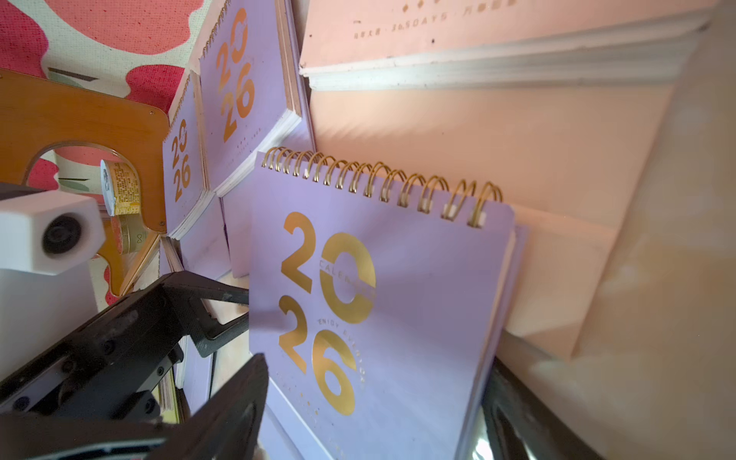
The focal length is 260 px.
Query: Is the lilac cover at (x=423, y=339) less than 2 inches away from the gripper tips or not? True or false?
Result: true
